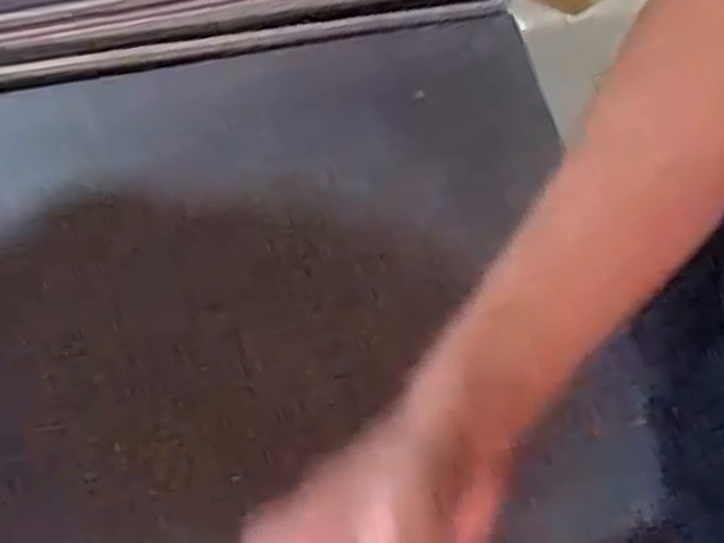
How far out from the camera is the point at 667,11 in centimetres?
40.0

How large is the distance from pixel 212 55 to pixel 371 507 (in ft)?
1.47

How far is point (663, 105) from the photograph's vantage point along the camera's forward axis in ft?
1.28

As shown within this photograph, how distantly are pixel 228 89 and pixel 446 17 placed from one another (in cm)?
17.6

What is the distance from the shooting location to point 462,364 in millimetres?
378

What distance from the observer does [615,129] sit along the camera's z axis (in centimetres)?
39.2

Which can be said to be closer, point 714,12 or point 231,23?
point 714,12

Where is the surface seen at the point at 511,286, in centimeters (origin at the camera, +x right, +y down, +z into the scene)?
(6.1, 0.6, 38.7)

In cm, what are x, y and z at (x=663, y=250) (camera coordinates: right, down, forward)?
(12.5, -0.9, 39.5)

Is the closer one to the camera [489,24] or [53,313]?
[53,313]

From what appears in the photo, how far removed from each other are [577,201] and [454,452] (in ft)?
0.37

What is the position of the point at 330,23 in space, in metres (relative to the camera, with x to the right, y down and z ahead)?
(-0.024, -0.188, 0.711)

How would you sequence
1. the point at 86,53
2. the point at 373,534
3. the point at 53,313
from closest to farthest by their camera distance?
the point at 373,534
the point at 53,313
the point at 86,53

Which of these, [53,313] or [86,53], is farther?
[86,53]

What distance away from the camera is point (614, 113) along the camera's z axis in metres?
0.39

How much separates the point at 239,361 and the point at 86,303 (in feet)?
0.36

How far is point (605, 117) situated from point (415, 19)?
351 mm

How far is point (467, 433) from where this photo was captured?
372 millimetres

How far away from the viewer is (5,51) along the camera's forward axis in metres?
0.69

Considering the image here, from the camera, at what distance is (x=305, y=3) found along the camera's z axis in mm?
700

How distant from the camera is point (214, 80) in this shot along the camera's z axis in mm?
723

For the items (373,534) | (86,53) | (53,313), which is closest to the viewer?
(373,534)

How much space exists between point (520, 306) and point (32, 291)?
36.9 centimetres
